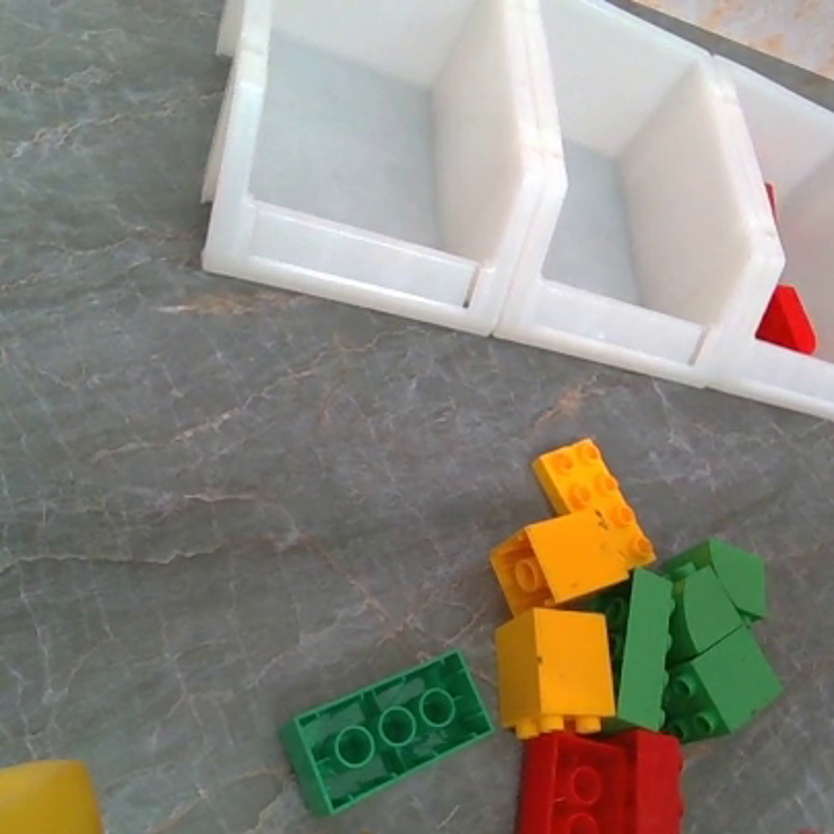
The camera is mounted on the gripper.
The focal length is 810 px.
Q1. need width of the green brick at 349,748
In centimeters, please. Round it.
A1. about 3 cm

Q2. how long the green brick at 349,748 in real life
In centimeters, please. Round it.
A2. about 7 cm

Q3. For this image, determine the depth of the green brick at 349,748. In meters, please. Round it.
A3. about 0.27 m

